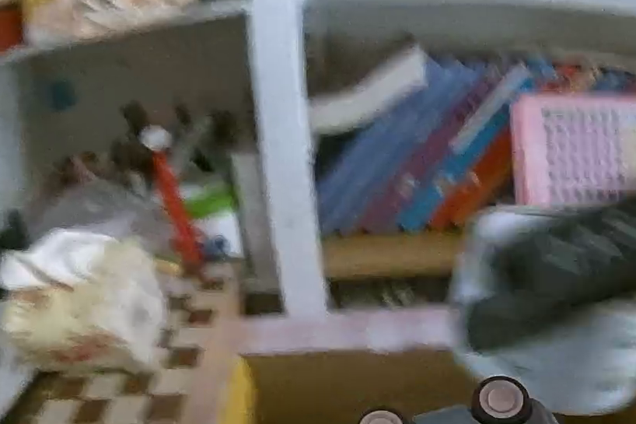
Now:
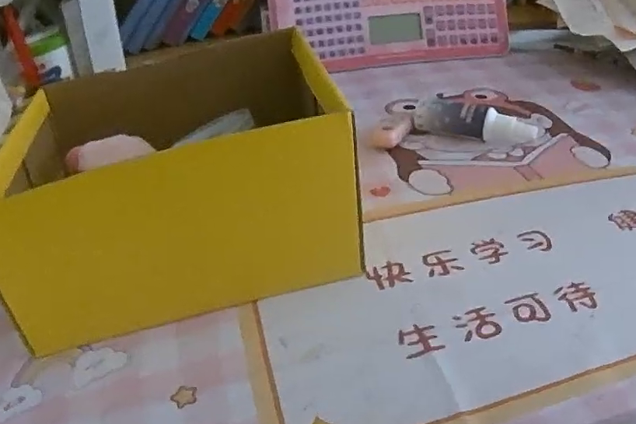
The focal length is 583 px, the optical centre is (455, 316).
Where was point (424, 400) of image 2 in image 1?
out of view
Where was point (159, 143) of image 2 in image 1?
out of view
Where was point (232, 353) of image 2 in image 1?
out of view
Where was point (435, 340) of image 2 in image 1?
out of view
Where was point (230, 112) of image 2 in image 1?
hidden
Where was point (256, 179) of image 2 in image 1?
out of view
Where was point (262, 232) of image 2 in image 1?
out of view
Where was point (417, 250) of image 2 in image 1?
out of view
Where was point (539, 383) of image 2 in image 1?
out of view
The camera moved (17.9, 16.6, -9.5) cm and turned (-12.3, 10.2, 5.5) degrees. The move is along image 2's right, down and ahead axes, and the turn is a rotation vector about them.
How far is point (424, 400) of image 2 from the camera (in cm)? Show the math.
Match in image 1: out of view, so can't triangulate
Estimated depth: about 31.2 cm
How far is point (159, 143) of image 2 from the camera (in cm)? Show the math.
Match in image 1: out of view, so can't triangulate
Estimated depth: about 45.5 cm
